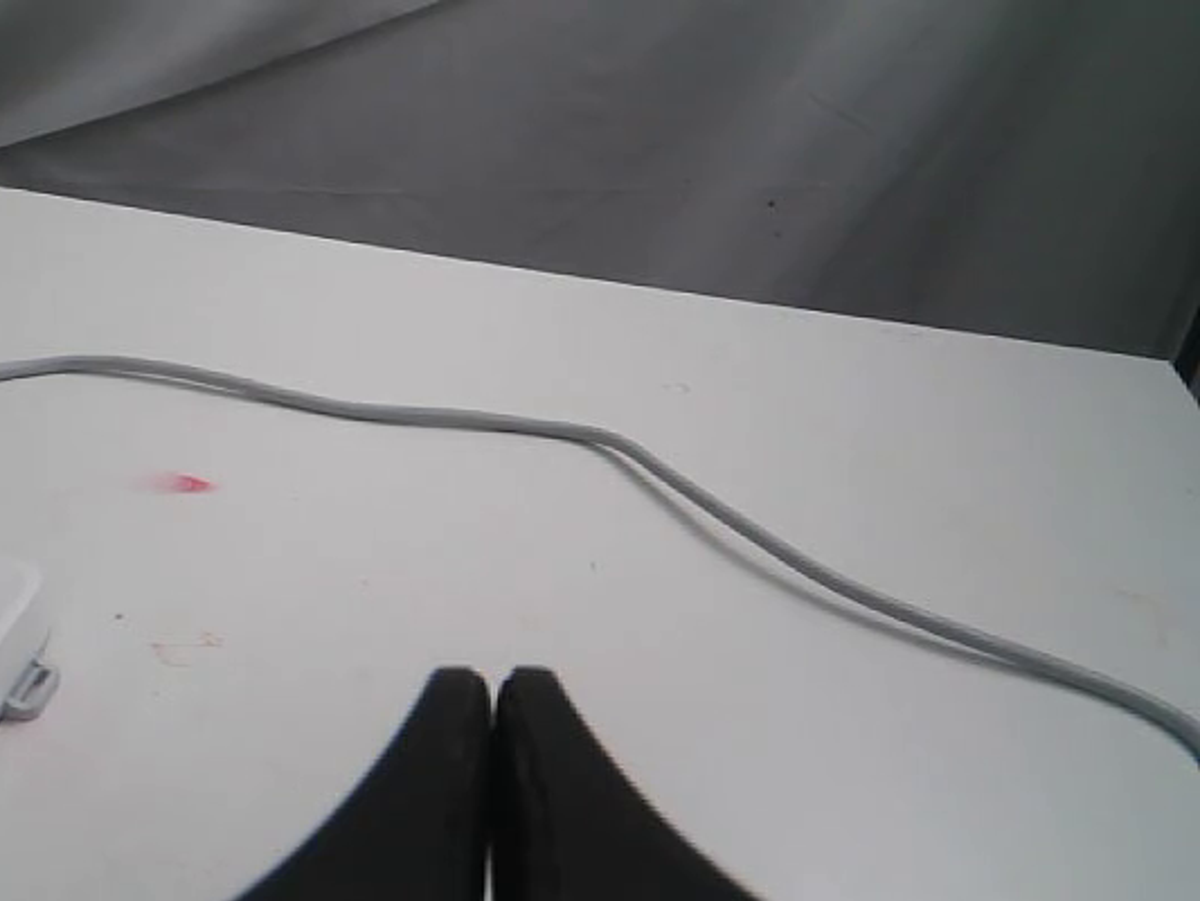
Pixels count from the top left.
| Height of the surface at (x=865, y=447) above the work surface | 0.0 in |
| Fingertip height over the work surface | 6.9 in |
